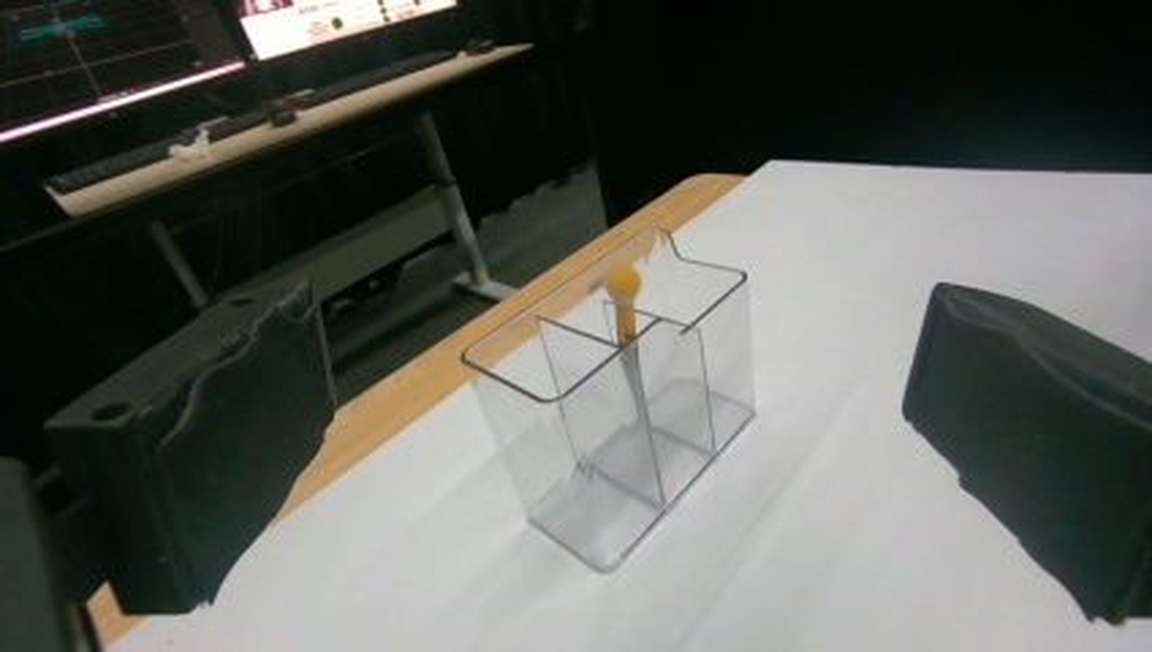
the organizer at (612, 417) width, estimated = 0.134 meters
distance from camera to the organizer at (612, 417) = 0.231 meters
